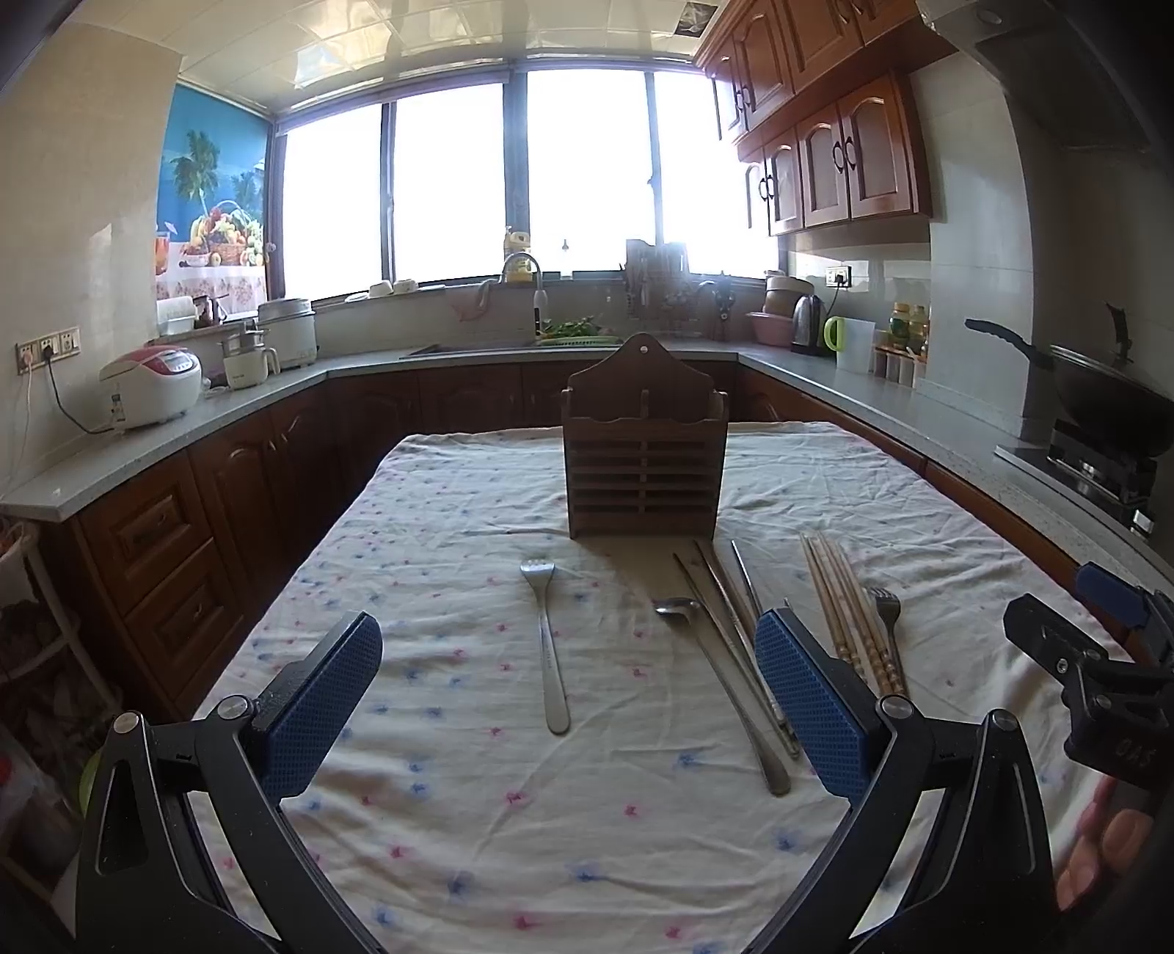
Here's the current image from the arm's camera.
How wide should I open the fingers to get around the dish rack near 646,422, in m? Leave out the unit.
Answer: 0.142
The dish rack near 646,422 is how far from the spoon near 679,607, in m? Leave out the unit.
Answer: 0.157
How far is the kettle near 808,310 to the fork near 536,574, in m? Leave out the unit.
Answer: 1.508
